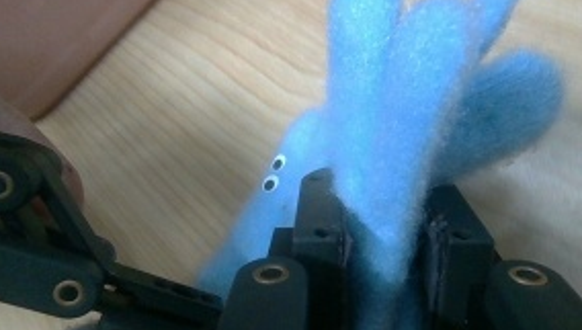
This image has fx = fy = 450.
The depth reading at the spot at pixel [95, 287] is 0.083 m.
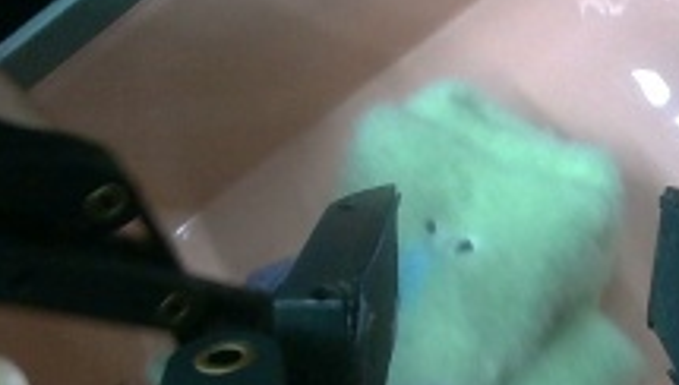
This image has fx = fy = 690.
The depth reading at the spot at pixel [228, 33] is 0.211 m.
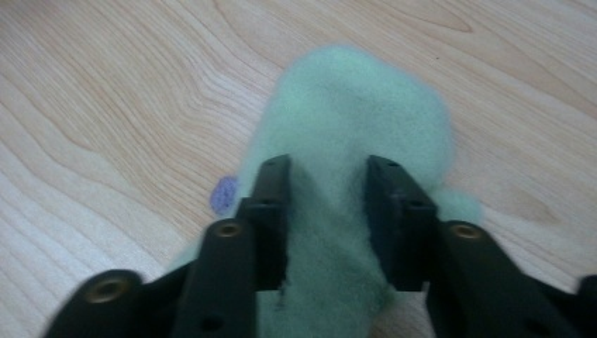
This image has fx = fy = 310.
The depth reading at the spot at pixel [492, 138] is 0.125 m.
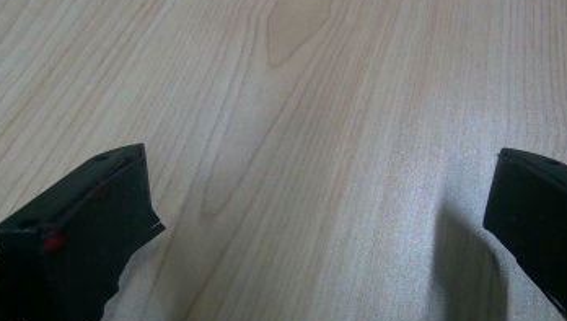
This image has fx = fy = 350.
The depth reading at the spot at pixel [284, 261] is 0.099 m.
